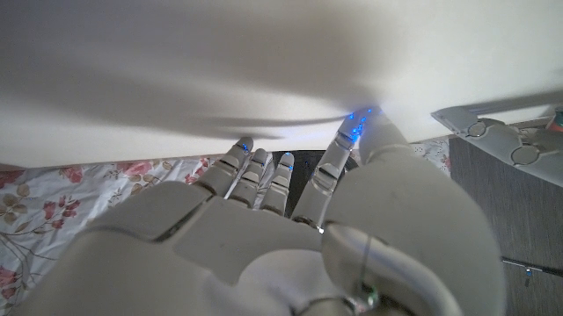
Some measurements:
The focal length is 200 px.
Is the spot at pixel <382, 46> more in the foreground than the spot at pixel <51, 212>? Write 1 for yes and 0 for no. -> 1
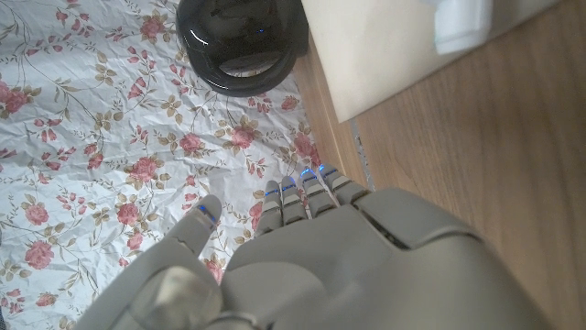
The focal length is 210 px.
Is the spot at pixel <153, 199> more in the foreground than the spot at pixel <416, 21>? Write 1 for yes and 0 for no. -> 0
